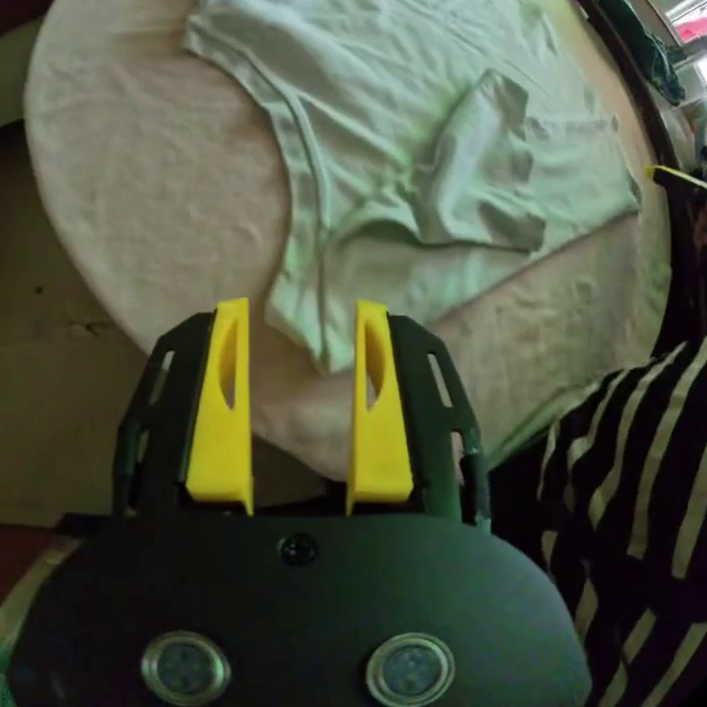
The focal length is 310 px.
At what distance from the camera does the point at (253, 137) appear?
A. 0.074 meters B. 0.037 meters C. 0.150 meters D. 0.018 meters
C. 0.150 meters
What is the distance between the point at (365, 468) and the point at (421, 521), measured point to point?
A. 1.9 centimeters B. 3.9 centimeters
A. 1.9 centimeters
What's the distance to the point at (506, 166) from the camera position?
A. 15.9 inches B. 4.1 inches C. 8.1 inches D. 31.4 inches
C. 8.1 inches
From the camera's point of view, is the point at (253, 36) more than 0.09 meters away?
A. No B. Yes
B. Yes
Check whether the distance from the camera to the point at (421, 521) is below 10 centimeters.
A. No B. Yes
B. Yes
